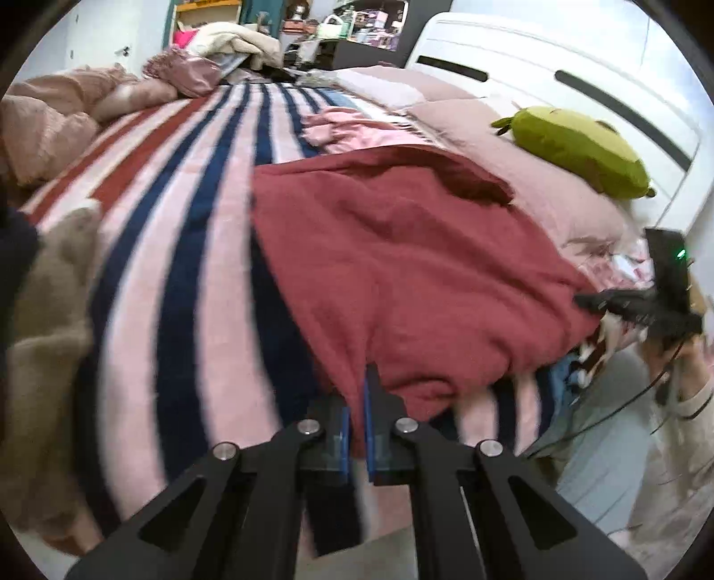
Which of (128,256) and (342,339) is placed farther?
(128,256)

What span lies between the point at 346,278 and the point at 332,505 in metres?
0.129

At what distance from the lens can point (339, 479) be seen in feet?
0.212

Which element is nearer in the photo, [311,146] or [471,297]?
[471,297]

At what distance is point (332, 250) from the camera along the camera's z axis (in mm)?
176

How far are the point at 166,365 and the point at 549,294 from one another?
0.926 ft

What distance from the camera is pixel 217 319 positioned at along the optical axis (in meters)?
0.161

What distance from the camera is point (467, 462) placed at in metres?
0.061

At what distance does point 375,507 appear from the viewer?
0.123m

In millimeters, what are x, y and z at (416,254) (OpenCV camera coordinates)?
(44, -34, 192)

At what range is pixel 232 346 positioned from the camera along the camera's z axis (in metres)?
0.152

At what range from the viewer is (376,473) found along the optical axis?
0.063 metres

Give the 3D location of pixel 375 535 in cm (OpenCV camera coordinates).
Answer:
(1.2, 14.0, 12.0)

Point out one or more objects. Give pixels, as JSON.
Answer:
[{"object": "green plush toy", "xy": [580, 151]}]

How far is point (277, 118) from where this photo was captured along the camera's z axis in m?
0.503

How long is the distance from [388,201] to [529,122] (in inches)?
20.57

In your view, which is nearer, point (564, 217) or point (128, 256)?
point (128, 256)

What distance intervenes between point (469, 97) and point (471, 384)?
1068 mm
